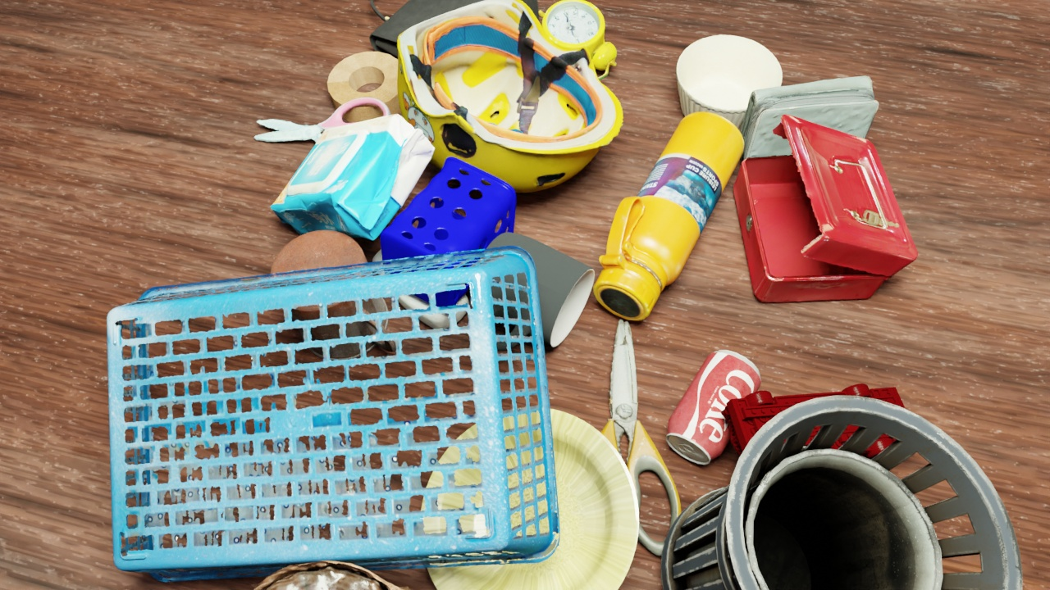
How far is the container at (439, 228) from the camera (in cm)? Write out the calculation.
Edges: (469, 163), (385, 259)
True span across the line of sight ~ 12.3 cm
Apparent span = sqrt((469 - 385)**2 + (259 - 163)**2) = 128 px
Focal length ~ 750 px
Depth = focal length * true span / apparent span = 750 * 12.3 / 128 = 72.1 cm
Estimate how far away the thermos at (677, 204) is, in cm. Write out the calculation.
Edges: (718, 115), (614, 314)
True span across the line of sight ~ 23.0 cm
Apparent span = sqrt((718 - 614)**2 + (314 - 115)**2) = 225 px
Depth = focal length * true span / apparent span = 750 * 23.0 / 225 = 76.7 cm
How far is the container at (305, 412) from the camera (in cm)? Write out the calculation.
Edges: (108, 412), (550, 412)
True span across the line of sight ~ 35.1 cm
Apparent span = 550 - 108 = 442 px
Depth = focal length * true span / apparent span = 750 * 35.1 / 442 = 59.6 cm
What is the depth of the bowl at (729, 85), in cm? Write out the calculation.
Edges: (676, 79), (782, 79)
True span across the line of sight ~ 12.0 cm
Apparent span = 782 - 676 = 106 px
Depth = focal length * true span / apparent span = 750 * 12.0 / 106 = 84.9 cm
